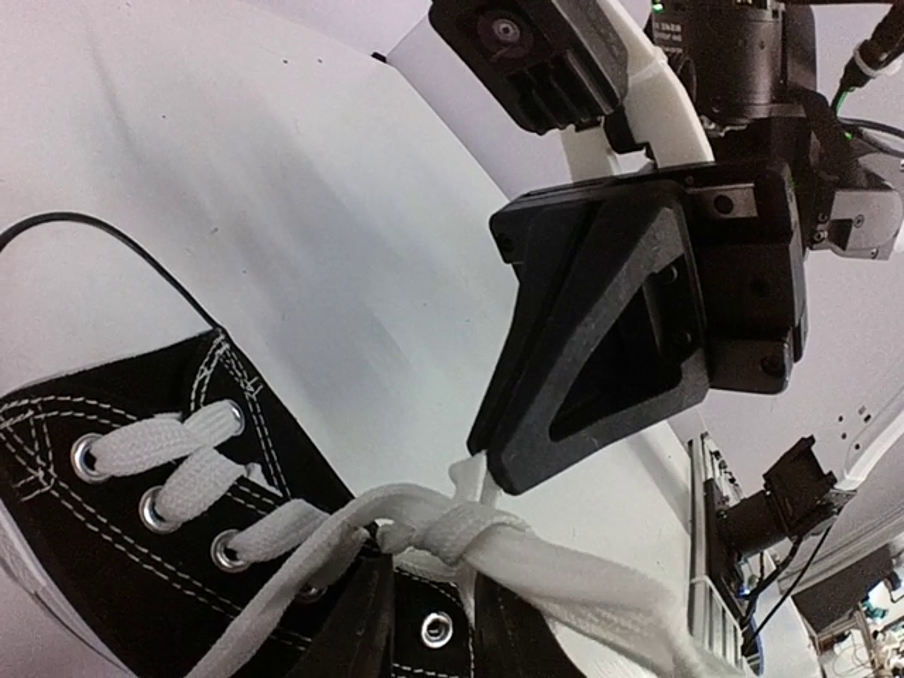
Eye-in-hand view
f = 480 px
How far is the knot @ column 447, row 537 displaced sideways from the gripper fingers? 1 millimetre right
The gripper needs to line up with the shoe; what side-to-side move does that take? 51 millimetres left
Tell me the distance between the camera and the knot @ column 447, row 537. about 80 millimetres
